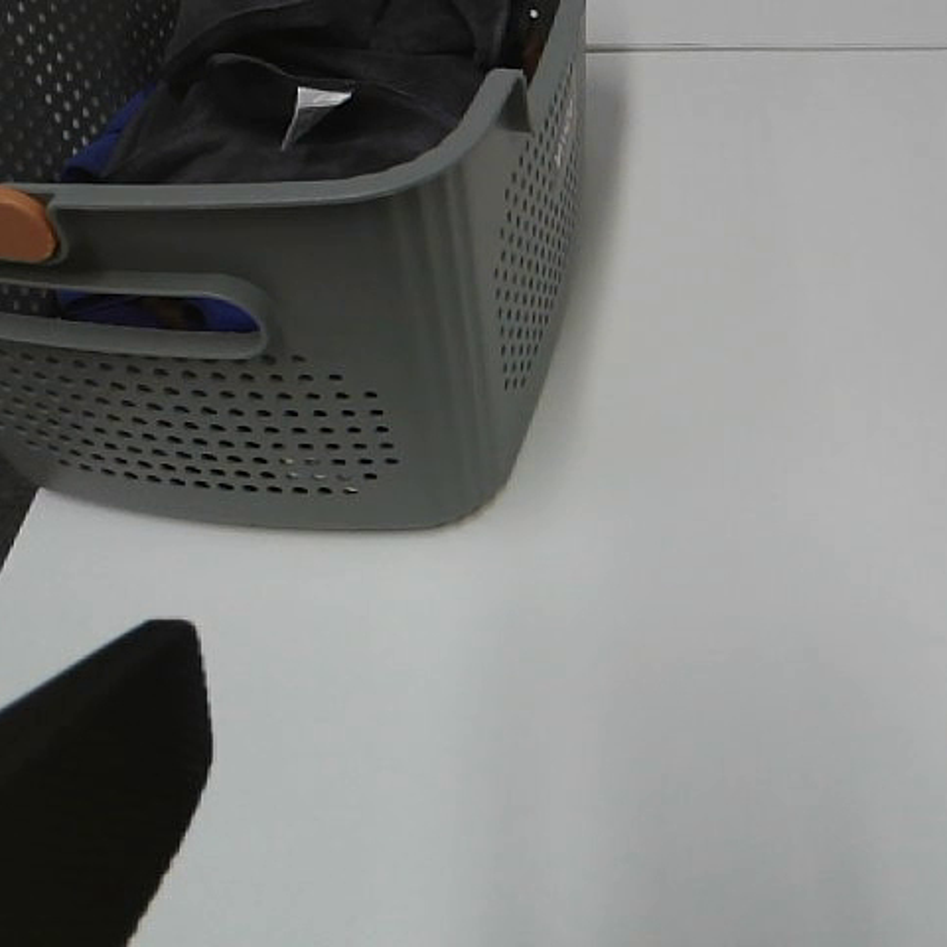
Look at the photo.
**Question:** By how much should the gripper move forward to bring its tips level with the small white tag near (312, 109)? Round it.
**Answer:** 0.37 metres.

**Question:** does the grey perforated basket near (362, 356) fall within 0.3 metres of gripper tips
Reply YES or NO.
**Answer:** YES.

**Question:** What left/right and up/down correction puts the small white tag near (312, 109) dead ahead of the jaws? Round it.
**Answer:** Left: 0.12 metres, up: 0.05 metres.

